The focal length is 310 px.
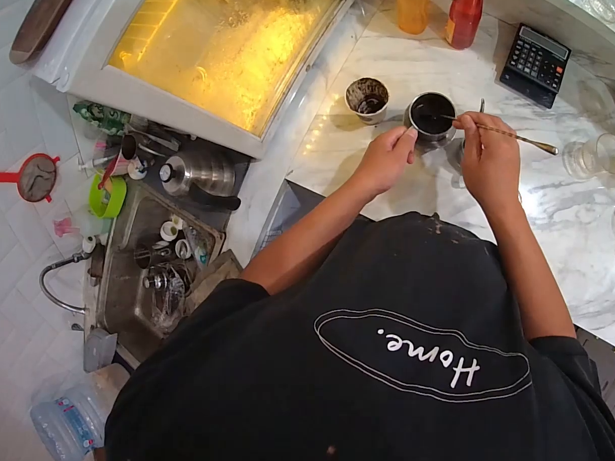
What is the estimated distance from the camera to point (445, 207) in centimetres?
55.8

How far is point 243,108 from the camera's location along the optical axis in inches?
20.51

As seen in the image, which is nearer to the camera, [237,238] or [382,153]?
[382,153]

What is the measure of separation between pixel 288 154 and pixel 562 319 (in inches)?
22.75

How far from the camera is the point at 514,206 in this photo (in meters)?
0.32

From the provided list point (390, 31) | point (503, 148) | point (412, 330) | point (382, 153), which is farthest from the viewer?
point (390, 31)

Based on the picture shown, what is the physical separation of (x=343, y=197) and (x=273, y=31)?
0.31m

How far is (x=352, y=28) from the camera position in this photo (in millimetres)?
596

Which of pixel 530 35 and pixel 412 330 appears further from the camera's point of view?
pixel 530 35

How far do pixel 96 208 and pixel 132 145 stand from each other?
0.840 feet

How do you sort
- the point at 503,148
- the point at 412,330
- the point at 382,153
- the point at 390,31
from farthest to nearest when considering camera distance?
the point at 390,31 → the point at 382,153 → the point at 503,148 → the point at 412,330

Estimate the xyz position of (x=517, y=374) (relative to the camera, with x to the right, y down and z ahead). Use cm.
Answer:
(14.0, 10.0, 16.0)

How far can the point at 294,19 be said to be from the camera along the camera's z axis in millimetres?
474

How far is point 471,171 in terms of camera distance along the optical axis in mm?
331

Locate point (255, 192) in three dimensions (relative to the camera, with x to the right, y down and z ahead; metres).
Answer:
(-0.116, -0.083, 0.671)

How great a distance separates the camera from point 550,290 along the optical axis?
0.978 ft

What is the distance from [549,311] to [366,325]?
0.881 ft

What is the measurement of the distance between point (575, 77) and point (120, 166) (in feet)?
3.79

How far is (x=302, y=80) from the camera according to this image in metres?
0.60

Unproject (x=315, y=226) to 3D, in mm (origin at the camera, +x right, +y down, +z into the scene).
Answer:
(11, -5, 430)

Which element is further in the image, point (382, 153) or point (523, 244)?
point (382, 153)

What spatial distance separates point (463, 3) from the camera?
387mm

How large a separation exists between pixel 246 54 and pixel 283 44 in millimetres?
74
